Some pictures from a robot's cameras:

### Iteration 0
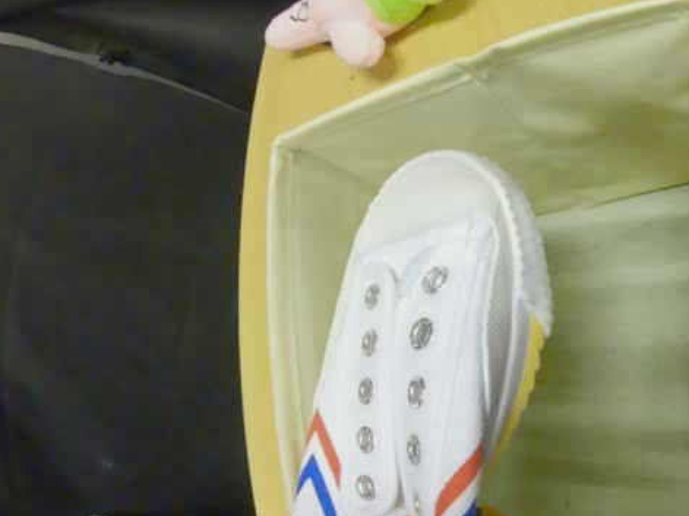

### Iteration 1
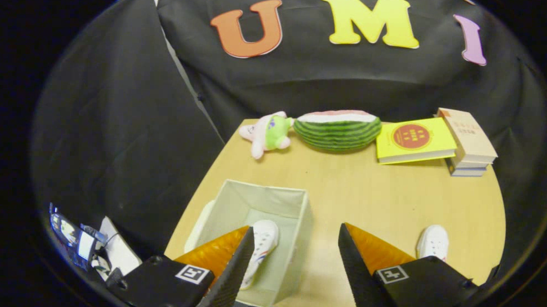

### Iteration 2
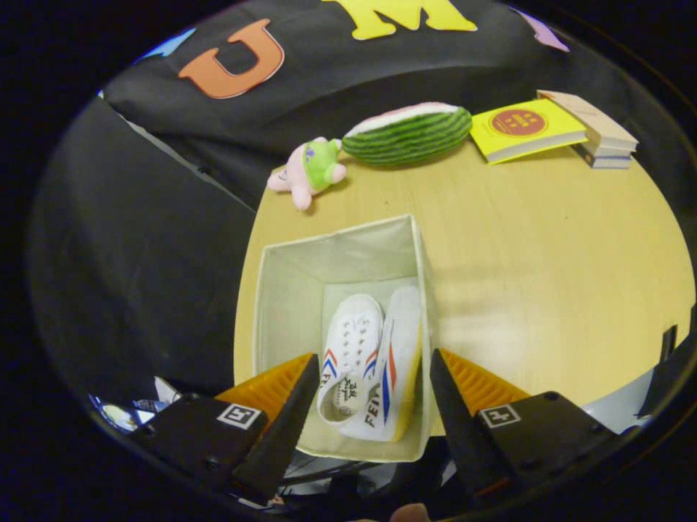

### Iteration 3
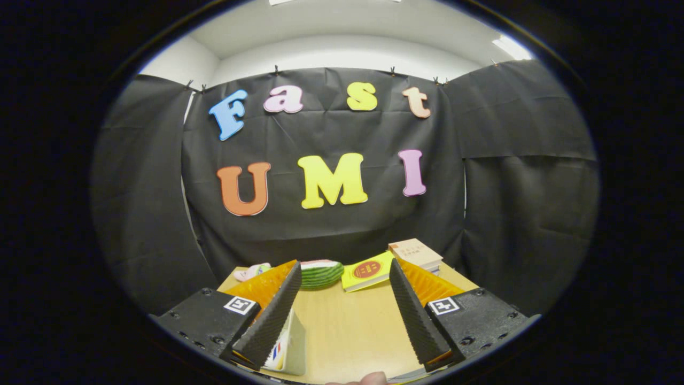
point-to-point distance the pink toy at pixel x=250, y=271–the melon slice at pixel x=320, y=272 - 10.8 inches
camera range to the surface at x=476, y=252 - 34.4 inches
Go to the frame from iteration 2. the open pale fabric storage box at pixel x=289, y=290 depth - 10.6 inches
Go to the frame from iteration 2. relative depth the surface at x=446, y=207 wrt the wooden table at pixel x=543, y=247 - 3.7 inches
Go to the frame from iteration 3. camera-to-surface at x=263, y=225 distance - 30.7 inches
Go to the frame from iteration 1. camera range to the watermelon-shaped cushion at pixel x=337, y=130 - 19.6 inches
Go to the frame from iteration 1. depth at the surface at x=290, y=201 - 14.0 inches
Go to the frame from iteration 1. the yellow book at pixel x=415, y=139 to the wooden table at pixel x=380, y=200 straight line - 10.0 inches
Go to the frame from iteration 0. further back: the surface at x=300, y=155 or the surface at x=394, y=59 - the surface at x=394, y=59
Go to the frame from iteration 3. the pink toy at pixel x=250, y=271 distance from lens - 20.2 inches
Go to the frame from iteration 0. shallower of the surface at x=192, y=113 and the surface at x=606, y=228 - the surface at x=606, y=228
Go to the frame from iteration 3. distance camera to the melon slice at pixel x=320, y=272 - 22.1 inches
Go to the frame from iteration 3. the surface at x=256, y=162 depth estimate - 29.8 inches
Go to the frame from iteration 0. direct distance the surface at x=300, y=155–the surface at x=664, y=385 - 9.7 inches
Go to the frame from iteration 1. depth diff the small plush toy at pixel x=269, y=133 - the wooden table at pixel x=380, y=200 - 7.5 inches
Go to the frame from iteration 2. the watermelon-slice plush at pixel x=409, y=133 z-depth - 13.4 inches
